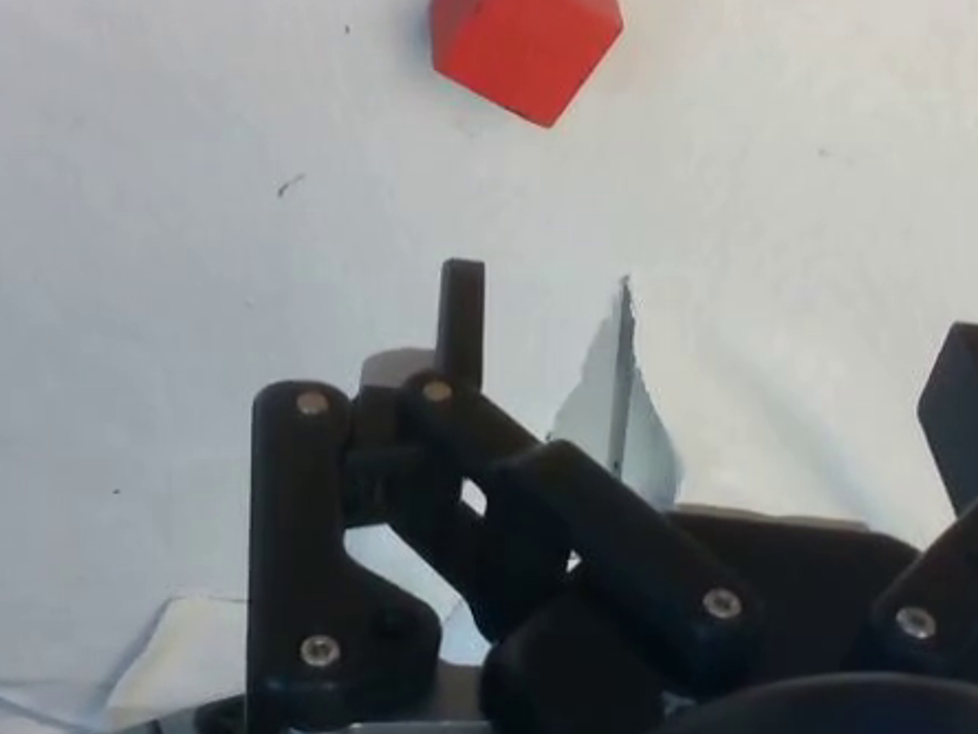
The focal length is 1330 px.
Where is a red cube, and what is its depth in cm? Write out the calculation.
Location: (525, 31)
Endpoints: (432, 46), (613, 46)
Apparent span = 613 − 432 = 181 px
Physical span ≈ 6.4 cm
Depth = focal length × physical span / apparent span = 1330 × 6.4 / 181 = 47.0 cm
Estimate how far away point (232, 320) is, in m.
0.61
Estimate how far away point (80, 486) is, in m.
0.69
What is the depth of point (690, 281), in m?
0.61
